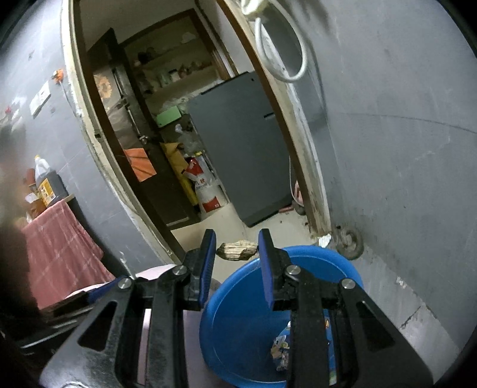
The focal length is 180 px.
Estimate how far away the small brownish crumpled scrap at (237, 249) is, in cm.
12.6
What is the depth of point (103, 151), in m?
0.554
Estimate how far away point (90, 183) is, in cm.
56.5
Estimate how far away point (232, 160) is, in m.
1.002
